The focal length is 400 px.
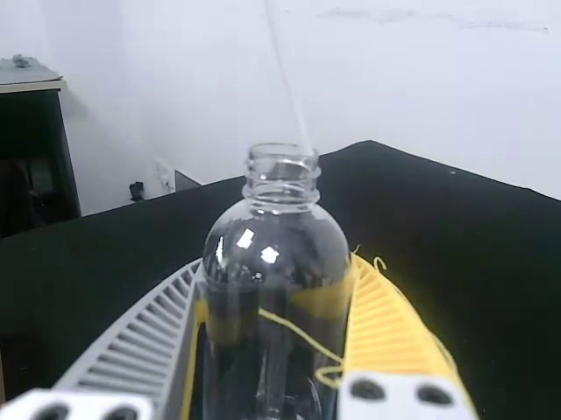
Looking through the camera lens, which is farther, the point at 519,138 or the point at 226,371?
the point at 519,138

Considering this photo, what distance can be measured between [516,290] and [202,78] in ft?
3.293

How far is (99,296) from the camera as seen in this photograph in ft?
1.206

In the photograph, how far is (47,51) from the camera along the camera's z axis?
1.465m

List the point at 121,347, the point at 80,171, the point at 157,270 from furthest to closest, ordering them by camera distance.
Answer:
the point at 80,171, the point at 157,270, the point at 121,347

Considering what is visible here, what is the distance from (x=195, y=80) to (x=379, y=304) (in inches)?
46.71

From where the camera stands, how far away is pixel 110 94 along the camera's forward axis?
1.555 metres

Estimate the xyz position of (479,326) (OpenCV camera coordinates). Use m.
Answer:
(0.179, 0.106, 0.344)

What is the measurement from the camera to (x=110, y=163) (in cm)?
165.6

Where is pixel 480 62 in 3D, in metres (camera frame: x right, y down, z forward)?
(0.338, -0.228, 0.643)

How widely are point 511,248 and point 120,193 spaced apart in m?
1.562

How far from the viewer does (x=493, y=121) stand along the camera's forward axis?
0.656 m

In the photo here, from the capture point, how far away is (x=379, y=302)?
10.8 cm

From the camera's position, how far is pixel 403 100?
75.0 centimetres

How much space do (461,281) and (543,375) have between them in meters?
0.121

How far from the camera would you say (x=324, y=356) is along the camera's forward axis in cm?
10.8

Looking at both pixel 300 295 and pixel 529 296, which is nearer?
pixel 300 295

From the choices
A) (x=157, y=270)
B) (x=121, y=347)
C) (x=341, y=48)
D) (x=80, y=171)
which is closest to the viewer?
(x=121, y=347)

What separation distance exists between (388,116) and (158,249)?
0.538 m

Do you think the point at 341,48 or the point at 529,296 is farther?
the point at 341,48

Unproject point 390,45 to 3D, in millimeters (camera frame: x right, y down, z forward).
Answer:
(220, -292, 734)

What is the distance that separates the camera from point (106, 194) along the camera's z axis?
5.581ft
